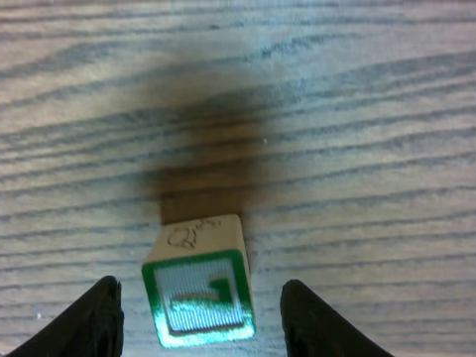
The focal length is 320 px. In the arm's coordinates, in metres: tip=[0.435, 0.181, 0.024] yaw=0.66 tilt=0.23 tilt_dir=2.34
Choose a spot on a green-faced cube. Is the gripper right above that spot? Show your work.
Green-faced cube: pixel (195, 272)
Spot straight below the gripper: (208, 295)
Offset right in the image ≈ -0.004 m
Offset up in the image ≈ 0.008 m
Image right, in the arm's axes = (cos(yaw), sin(yaw)) = (cos(0.66), sin(0.66)) = (0.790, 0.613)
Image up, in the arm's axes = (-sin(yaw), cos(yaw)) = (-0.613, 0.790)
Move = offset right * image right + offset up * image up = -0.004 * (0.790, 0.613) + 0.008 * (-0.613, 0.790) = (-0.008, 0.004) m
Goal = tip + move = (0.435, 0.181) + (-0.008, 0.004) = (0.427, 0.185) m
Distance to move = sqrt((-0.008)^2 + 0.004^2) = 0.009 m
Lined up (within 0.02 m)? 0.009 < 0.02, so yes
